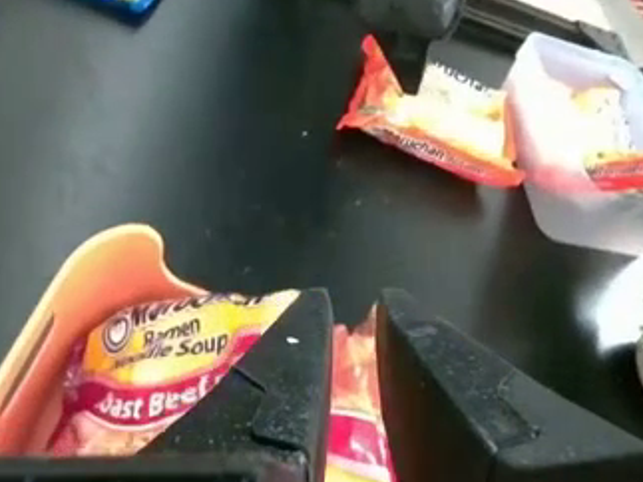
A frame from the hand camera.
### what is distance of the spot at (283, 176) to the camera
Close to 44 cm.

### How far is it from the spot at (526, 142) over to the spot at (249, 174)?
Looks like 24 cm.

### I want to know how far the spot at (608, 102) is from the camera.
Around 58 cm.

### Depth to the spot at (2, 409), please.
About 23 cm.

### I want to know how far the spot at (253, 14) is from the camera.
That's 53 cm.

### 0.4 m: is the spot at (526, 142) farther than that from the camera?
yes

